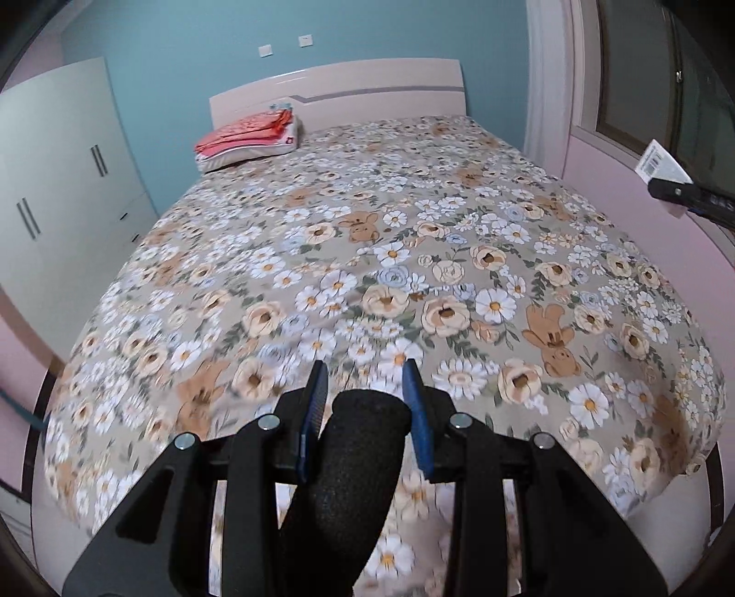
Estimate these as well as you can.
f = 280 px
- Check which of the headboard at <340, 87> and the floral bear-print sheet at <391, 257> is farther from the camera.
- the headboard
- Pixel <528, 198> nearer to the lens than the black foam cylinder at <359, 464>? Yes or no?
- no
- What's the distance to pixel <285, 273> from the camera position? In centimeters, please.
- 59.2 centimeters
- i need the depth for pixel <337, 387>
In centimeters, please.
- 39.7 centimeters
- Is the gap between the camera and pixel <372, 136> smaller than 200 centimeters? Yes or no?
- yes
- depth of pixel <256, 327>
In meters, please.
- 0.490 meters
